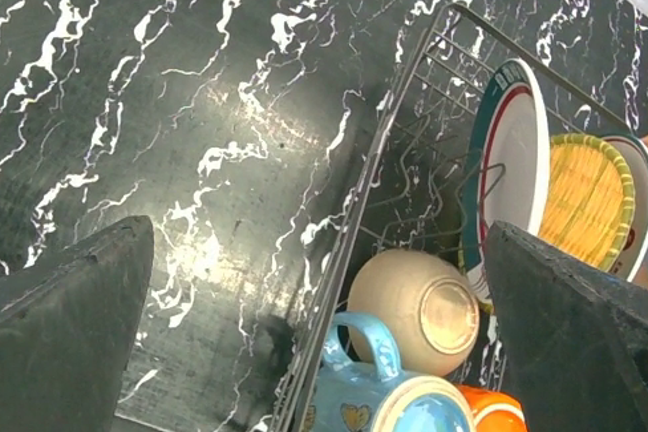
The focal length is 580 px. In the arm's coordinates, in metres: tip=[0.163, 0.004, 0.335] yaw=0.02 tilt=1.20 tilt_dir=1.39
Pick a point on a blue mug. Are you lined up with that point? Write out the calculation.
Blue mug: at (388, 424)
Spot straight below the gripper: (123, 291)
Gap right in the picture ≈ 0.141 m
Gap up in the picture ≈ -0.083 m
Picture right, in the arm's axes = (cos(yaw), sin(yaw)) = (cos(0.02), sin(0.02)) = (1.000, 0.020)
Picture up, in the arm's axes = (-sin(yaw), cos(yaw)) = (-0.020, 1.000)
Move = gap right × picture right + gap up × picture up = 0.141 × (1.000, 0.020) + (-0.083) × (-0.020, 1.000) = (0.143, -0.080) m
New position = tip + move = (0.163, 0.004) + (0.143, -0.080) = (0.306, -0.076) m
Distance to move = √(0.143² + (-0.080)²) = 0.164 m
Lined up (within 0.02 m)? 0.164 ≥ 0.02, so no
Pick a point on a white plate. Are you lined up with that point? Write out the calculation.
White plate: at (635, 152)
Spot straight below the gripper: (123, 291)
Gap right in the picture ≈ 0.357 m
Gap up in the picture ≈ 0.110 m
Picture right, in the arm's axes = (cos(yaw), sin(yaw)) = (cos(0.02), sin(0.02)) = (1.000, 0.020)
Picture up, in the arm's axes = (-sin(yaw), cos(yaw)) = (-0.020, 1.000)
Move = gap right × picture right + gap up × picture up = 0.357 × (1.000, 0.020) + 0.110 × (-0.020, 1.000) = (0.355, 0.117) m
New position = tip + move = (0.163, 0.004) + (0.355, 0.117) = (0.518, 0.121) m
Distance to move = √(0.355² + 0.117²) = 0.374 m
Lined up (within 0.02 m)? 0.374 ≥ 0.02, so no
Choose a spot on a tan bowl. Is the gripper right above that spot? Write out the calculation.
Tan bowl: at (412, 291)
Spot straight below the gripper: (123, 291)
Gap right in the picture ≈ 0.205 m
Gap up in the picture ≈ 0.002 m
Picture right, in the arm's axes = (cos(yaw), sin(yaw)) = (cos(0.02), sin(0.02)) = (1.000, 0.020)
Picture up, in the arm's axes = (-sin(yaw), cos(yaw)) = (-0.020, 1.000)
Move = gap right × picture right + gap up × picture up = 0.205 × (1.000, 0.020) + 0.002 × (-0.020, 1.000) = (0.205, 0.006) m
New position = tip + move = (0.163, 0.004) + (0.205, 0.006) = (0.368, 0.010) m
Distance to move = √(0.205² + 0.006²) = 0.205 m
Lined up (within 0.02 m)? 0.205 ≥ 0.02, so no
